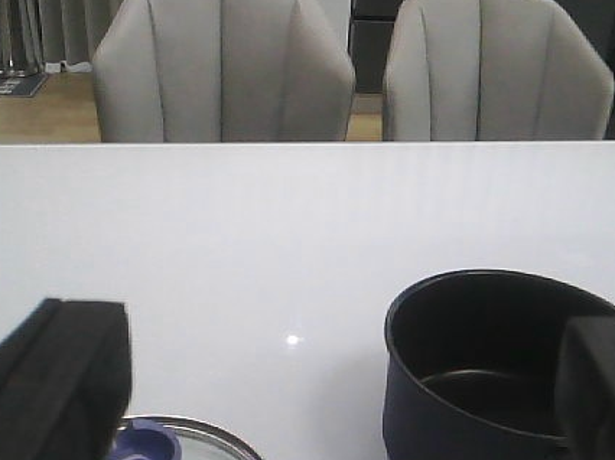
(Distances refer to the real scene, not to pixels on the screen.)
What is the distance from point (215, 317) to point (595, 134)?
3.431 ft

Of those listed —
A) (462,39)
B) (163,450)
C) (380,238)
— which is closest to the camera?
(163,450)

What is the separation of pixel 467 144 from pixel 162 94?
63.5cm

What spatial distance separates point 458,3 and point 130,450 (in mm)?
1252

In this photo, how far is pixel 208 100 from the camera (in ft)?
4.600

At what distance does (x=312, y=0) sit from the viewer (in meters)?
1.386

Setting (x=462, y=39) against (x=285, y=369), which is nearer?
(x=285, y=369)

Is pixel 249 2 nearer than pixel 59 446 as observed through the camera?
No

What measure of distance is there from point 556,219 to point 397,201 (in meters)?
0.181

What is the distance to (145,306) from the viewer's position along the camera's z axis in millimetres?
607

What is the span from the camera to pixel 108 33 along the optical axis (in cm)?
128.7

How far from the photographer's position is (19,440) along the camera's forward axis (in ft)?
0.253

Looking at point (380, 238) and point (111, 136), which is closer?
point (380, 238)

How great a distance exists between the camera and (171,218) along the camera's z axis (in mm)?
754

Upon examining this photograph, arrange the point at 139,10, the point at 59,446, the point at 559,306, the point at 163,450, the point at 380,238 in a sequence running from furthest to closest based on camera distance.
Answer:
1. the point at 139,10
2. the point at 380,238
3. the point at 559,306
4. the point at 163,450
5. the point at 59,446

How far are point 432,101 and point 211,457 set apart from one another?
1.080 metres

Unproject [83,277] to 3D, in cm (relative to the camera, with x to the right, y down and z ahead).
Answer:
(-19.7, 4.1, 64.3)

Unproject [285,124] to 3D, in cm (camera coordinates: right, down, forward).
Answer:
(-4.5, -21.0, 140.3)

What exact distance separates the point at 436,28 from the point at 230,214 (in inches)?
31.76

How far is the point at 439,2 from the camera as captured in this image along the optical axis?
4.639 feet

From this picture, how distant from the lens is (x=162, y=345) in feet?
1.835

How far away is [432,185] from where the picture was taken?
0.862m

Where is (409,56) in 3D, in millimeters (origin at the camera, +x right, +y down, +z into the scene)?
(197, -335, 1346)
